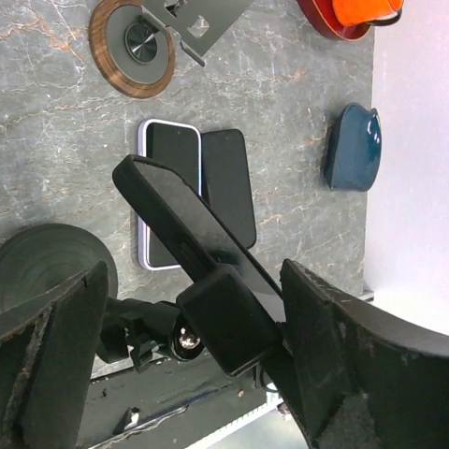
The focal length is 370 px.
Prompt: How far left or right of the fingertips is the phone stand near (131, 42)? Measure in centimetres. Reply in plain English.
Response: To be in line with the phone stand near (131, 42), the fingertips should slide 5.9 centimetres left.

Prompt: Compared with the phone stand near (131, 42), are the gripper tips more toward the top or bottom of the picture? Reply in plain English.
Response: The gripper tips are nearer the bottom of the picture than the phone stand near (131, 42).

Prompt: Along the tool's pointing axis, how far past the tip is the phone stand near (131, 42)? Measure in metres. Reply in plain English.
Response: Moving straight along its axis, the tool tip reaches the level of the phone stand near (131, 42) after 0.264 metres.

